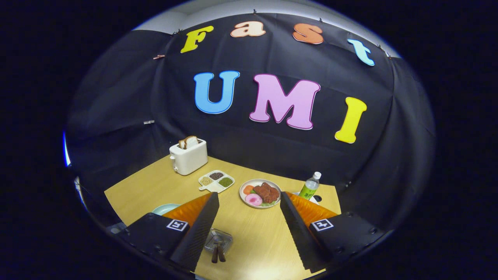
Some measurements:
> Need depth of point [311, 58] from the camera. [millimetres]
466mm
> Tell me the distance from the viewpoint to point [244, 201]. [millimetres]
492mm
> How far from the camera would you say point [245, 232] is, in millimetres?
349mm
> I'd like to know the distance between point [289, 122] and point [269, 67]. [millimetres]
358mm
> How far is it from point [330, 170] over to point [311, 58], in millimetres?
783mm
> Could you estimate how far point [289, 122] is from the camera, in millimetres?
649mm
